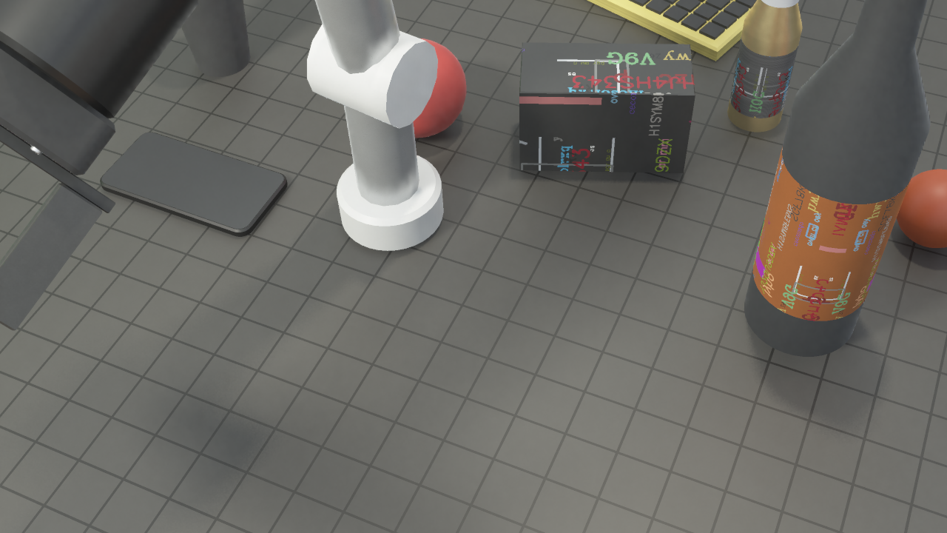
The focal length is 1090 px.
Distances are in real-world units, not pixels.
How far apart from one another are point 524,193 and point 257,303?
0.222 m

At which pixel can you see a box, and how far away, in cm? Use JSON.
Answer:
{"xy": [605, 106], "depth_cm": 81.1}

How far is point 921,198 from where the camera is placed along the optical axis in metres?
0.767

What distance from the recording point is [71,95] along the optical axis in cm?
46.1

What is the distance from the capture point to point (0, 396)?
74.5 cm

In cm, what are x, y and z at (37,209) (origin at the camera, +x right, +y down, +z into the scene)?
(-34.4, -4.5, 86.0)

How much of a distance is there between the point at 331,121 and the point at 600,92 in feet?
0.788

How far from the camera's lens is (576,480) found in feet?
2.253

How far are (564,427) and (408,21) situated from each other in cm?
45.3

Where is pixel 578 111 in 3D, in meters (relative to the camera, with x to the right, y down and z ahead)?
(0.079, -0.116, 0.816)

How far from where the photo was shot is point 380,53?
692 millimetres

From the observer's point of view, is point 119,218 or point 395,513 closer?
point 395,513

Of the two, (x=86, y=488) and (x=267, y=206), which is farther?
(x=267, y=206)

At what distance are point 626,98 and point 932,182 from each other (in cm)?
22.3

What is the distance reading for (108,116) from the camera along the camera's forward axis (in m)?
0.479

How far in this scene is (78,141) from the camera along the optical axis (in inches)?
18.21

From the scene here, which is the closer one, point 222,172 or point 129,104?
point 222,172

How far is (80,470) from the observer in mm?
705
